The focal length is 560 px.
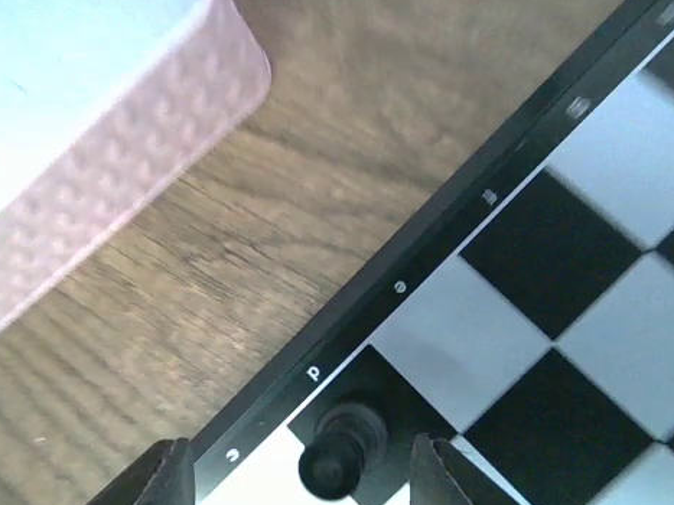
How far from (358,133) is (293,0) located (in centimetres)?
5.0

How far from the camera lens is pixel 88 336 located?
17.6 centimetres

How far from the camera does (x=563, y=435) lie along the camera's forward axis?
0.137 metres

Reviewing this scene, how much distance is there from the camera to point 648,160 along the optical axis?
0.469 feet

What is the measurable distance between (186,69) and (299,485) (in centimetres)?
11.0

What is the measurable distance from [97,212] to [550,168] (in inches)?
4.98

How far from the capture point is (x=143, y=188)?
171 millimetres

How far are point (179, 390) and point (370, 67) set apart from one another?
11.5 centimetres

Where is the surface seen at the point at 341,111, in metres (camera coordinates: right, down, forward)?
(0.001, -0.043, 0.174)

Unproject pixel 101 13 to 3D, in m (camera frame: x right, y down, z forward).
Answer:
(-0.080, -0.081, 0.187)

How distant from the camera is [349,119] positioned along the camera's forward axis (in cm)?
17.3

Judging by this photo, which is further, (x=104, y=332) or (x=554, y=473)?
(x=104, y=332)

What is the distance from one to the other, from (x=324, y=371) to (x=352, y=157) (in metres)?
0.065

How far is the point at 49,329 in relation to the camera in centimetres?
17.9

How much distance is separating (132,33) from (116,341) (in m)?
0.102

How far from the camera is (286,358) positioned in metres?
0.150

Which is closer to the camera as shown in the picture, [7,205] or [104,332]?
[7,205]

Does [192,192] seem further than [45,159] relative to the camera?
Yes

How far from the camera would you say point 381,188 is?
0.554ft

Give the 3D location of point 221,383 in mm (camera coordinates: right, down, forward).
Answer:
(-35, 40, 168)

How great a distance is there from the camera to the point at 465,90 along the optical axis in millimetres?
169
